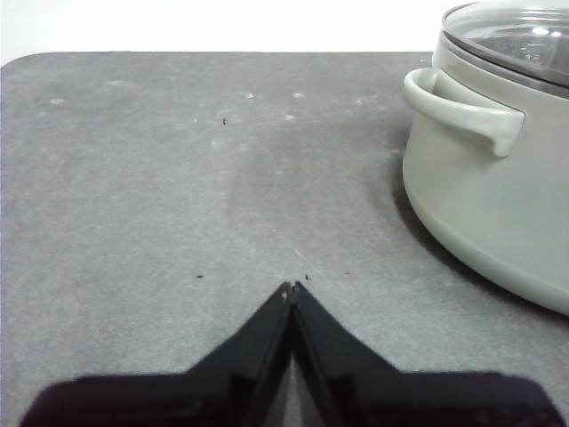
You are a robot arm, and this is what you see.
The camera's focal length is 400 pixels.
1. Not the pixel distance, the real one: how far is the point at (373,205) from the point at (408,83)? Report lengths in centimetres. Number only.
13.2
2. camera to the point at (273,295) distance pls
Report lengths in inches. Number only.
4.7
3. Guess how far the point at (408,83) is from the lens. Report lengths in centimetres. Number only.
22.6
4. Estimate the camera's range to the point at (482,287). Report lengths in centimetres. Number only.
26.9
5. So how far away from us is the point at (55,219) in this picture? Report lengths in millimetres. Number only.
316
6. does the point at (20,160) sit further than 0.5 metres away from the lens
No
